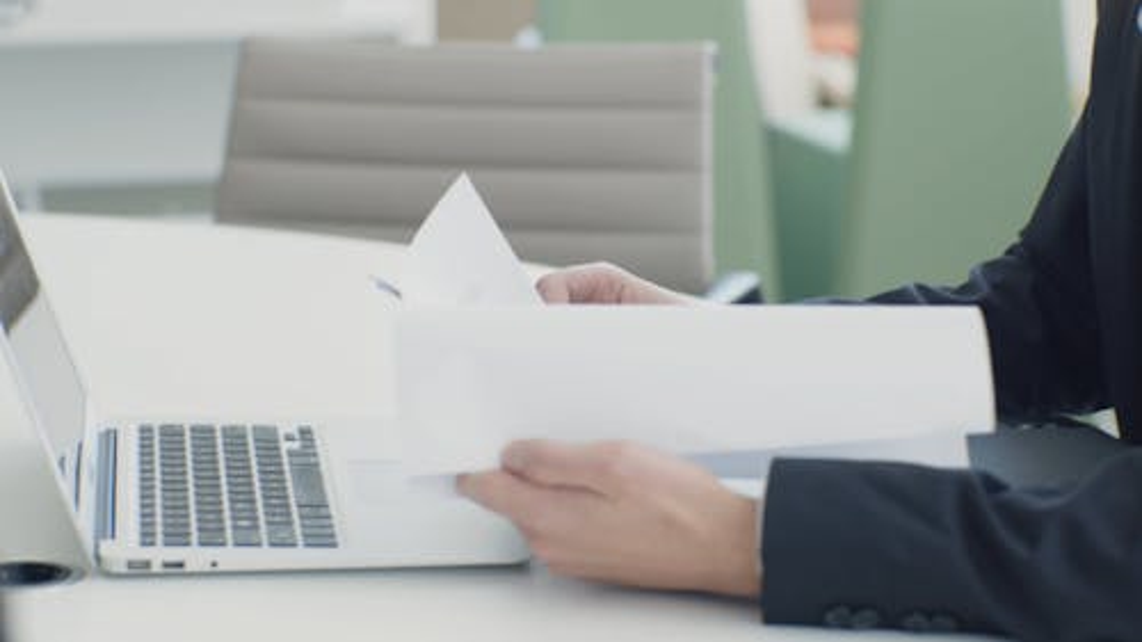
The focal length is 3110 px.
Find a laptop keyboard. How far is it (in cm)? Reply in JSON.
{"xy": [231, 487], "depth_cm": 171.6}
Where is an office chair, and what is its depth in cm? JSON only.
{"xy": [492, 126], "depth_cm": 271.6}
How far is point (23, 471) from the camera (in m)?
1.792
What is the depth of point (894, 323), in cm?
157.0
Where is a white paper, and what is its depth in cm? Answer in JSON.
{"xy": [684, 375], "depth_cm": 156.2}
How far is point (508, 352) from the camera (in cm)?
154.6
